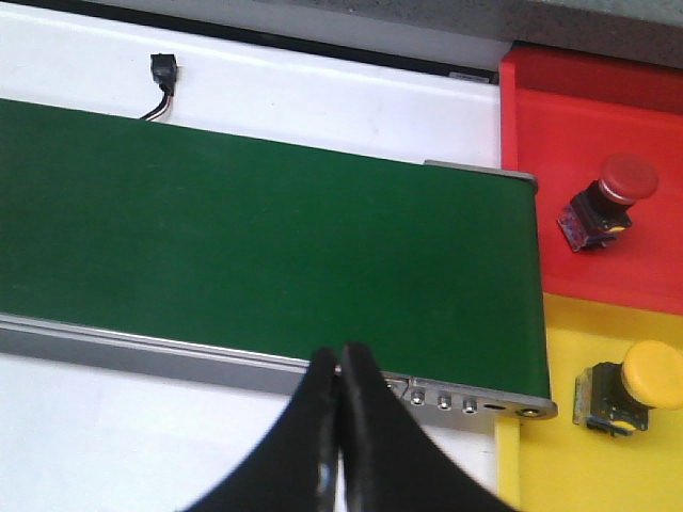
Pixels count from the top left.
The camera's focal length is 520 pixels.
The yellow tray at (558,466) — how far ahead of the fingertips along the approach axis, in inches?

6 in

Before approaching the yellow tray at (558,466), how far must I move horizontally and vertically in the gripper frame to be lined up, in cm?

13 cm to the right, 17 cm down

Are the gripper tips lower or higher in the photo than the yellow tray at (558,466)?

Higher

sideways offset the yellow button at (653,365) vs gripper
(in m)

0.17 m to the right

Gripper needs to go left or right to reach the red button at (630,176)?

Right

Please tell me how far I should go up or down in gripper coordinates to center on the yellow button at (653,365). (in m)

0.09 m down

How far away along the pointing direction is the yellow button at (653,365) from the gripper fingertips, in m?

0.15 m

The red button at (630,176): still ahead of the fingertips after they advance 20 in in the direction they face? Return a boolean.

False

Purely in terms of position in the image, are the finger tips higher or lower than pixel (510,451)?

Higher

